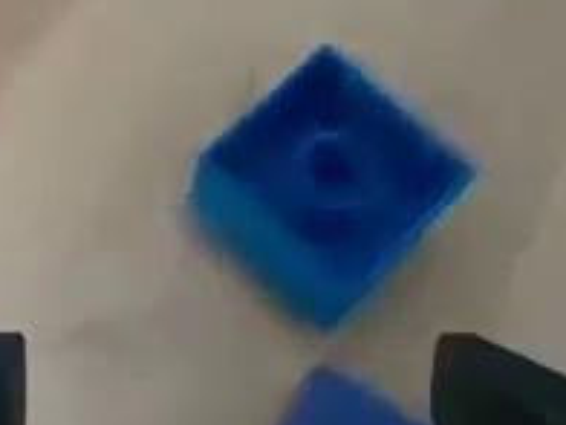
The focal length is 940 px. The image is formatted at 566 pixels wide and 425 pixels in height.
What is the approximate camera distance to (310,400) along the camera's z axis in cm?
13.7

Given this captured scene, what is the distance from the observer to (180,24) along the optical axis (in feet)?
0.565

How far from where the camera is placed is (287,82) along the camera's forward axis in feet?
0.474

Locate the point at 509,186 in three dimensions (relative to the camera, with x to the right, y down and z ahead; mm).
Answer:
(39, -5, 174)

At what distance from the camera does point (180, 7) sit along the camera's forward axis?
0.174 m

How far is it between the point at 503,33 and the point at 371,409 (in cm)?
8.4

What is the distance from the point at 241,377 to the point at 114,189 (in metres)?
0.038

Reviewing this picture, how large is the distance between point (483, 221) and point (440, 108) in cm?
2.2

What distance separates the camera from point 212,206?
0.144 metres

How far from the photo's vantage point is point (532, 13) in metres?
0.189

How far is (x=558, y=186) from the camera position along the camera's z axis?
17.6 centimetres

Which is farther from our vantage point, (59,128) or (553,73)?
(553,73)

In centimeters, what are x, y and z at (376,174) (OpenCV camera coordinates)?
(1.3, -0.6, 14.6)

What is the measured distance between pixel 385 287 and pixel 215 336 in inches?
1.20

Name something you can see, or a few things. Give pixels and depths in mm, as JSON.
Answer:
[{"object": "small blue cube", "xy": [330, 180], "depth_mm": 146}]

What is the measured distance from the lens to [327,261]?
14.0 centimetres

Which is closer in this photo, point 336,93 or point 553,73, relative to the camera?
point 336,93
